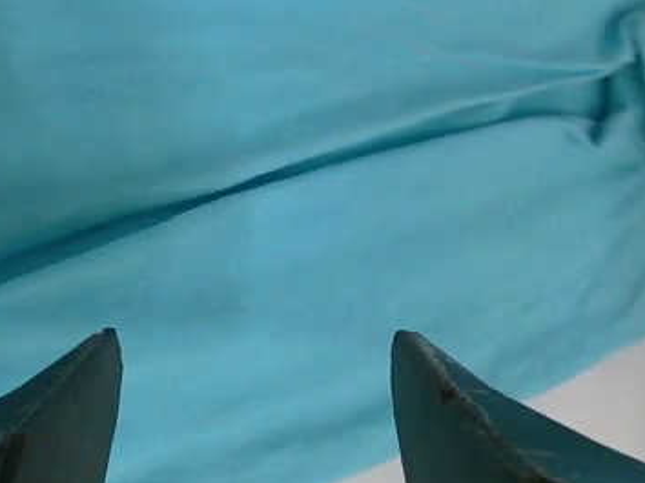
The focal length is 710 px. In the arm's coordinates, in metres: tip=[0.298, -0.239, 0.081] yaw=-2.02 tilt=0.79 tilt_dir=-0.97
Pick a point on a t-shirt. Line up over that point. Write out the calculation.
T-shirt: pixel (221, 115)
Where the gripper would land: (141, 278)
Gap right in the picture ≈ 0.025 m
Gap up in the picture ≈ 0.047 m
Picture right, in the arm's axes = (cos(yaw), sin(yaw)) = (cos(-2.02), sin(-2.02)) = (-0.434, -0.901)
Picture up, in the arm's axes = (-sin(yaw), cos(yaw)) = (0.901, -0.434)
Move = gap right × picture right + gap up × picture up = 0.025 × (-0.434, -0.901) + 0.047 × (0.901, -0.434) = (0.031, -0.043) m
Goal = tip + move = (0.298, -0.239) + (0.031, -0.043) = (0.329, -0.282) m
Distance to move = √(0.031² + (-0.043)²) = 0.053 m
Lined up before moving (within 0.02 m)? 0.053 ≥ 0.02, so no
